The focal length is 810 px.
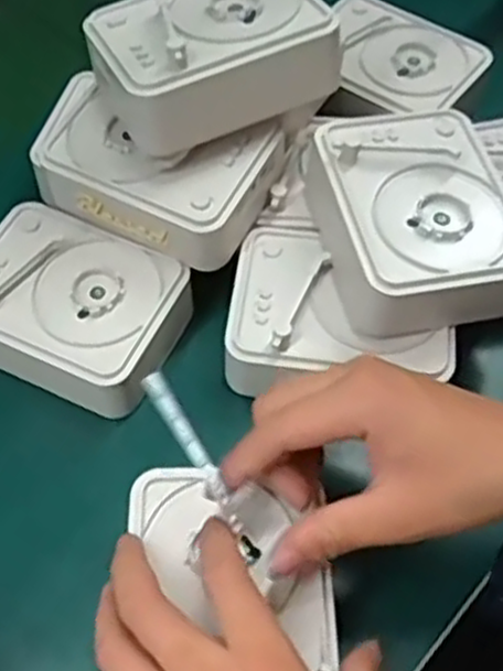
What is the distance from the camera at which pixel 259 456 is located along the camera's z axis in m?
0.364

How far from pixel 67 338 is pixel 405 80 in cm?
30.0

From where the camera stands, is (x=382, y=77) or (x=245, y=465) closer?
(x=245, y=465)

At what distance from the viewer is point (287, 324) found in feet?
1.457

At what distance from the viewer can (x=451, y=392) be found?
1.204ft

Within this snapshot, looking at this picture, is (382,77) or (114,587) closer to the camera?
(114,587)

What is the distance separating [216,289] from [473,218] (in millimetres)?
159

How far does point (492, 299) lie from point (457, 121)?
0.375 feet

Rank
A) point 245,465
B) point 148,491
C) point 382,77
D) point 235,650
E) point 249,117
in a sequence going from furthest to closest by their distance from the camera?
point 382,77
point 249,117
point 148,491
point 245,465
point 235,650

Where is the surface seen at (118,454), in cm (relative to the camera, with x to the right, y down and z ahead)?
(-7.6, 6.8, 46.6)

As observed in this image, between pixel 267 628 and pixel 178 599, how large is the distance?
0.059m

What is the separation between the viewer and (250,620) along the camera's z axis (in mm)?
338

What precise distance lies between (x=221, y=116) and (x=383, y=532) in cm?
23.2

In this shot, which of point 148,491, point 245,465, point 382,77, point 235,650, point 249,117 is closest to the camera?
point 235,650

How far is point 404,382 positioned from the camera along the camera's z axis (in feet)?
1.175

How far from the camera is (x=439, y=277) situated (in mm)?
420

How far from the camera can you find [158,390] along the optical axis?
0.351m

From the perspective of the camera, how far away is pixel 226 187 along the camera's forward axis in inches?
17.97

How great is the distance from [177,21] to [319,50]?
82 mm

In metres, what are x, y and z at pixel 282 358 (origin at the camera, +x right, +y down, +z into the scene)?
(0.017, 0.012, 0.445)

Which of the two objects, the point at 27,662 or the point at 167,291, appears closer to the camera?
the point at 27,662

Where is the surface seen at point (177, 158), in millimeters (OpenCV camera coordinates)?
(-42, -100, 453)

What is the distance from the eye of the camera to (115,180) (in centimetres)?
45.9
